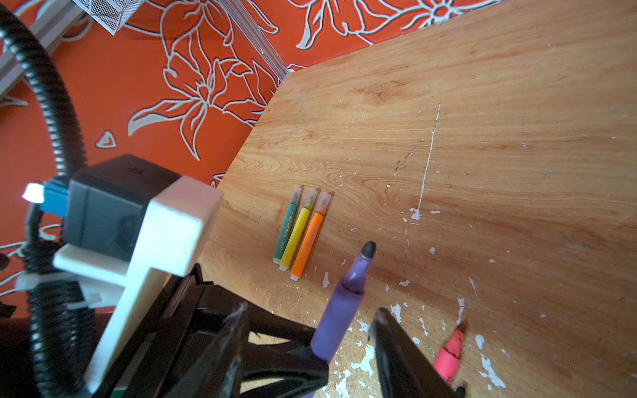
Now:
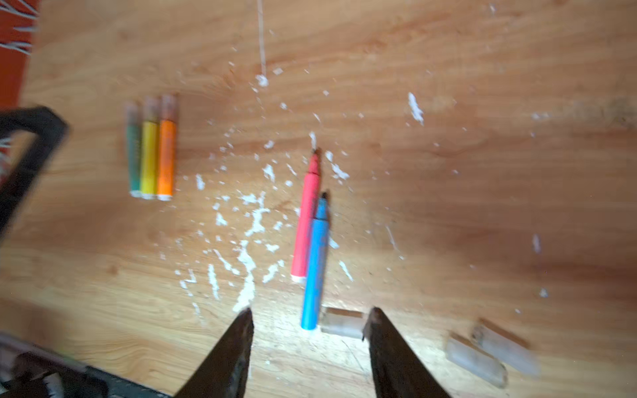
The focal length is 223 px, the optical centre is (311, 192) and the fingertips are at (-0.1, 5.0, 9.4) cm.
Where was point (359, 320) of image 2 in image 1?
out of view
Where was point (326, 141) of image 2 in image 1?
[479, 319]
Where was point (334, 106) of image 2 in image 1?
[501, 283]
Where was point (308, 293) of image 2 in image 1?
out of view
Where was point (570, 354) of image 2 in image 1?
out of view
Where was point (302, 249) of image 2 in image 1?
out of view
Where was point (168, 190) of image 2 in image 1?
[299, 272]
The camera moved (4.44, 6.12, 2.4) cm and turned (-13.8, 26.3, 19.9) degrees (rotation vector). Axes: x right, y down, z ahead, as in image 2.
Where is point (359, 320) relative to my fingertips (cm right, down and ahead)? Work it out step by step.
In image 1: out of view, so can't triangulate
Estimated depth ~ 20.1 cm
Right of the camera ~ 4.3 cm
Down from the camera ~ 10.8 cm
Offset = (right, down, depth) - fingertips = (4.3, 10.8, 20.1) - (-0.1, 5.0, 9.4) = (4.4, 5.8, 10.7) cm
Between the fingers? no
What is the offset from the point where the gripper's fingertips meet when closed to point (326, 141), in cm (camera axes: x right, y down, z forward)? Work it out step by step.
In image 1: (479, 319)
Lens distortion: small, but non-square pixels can throw off triangulation
Estimated depth ~ 23.5 cm
Right of the camera ~ 1.6 cm
Down from the camera ~ -5.1 cm
Offset = (right, down, depth) - fingertips = (1.6, -5.1, 23.5) - (-0.1, 5.0, 9.4) = (1.7, -10.1, 14.1) cm
Between the fingers? no
